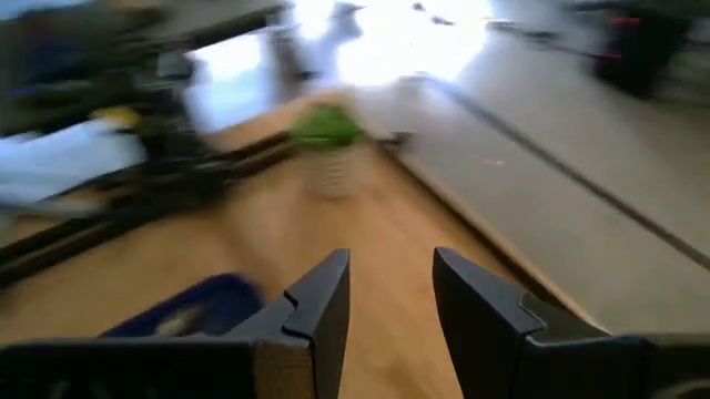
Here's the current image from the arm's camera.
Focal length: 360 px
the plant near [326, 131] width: 0.118 meters
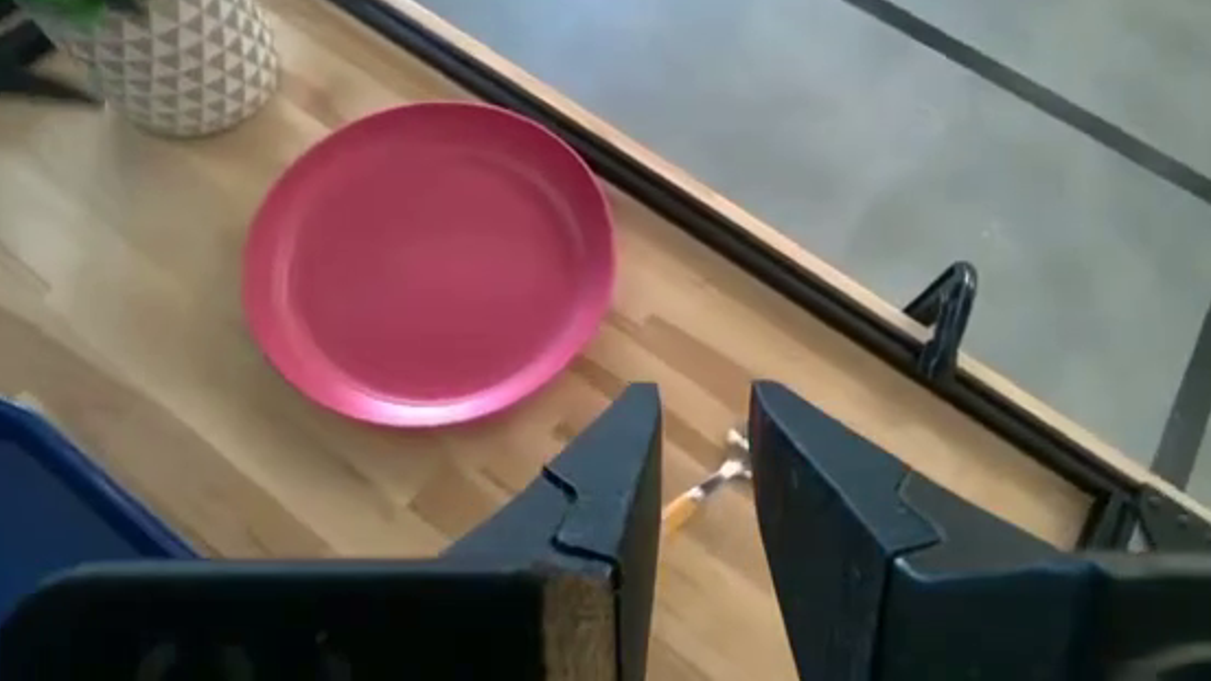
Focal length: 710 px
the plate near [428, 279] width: 0.249 meters
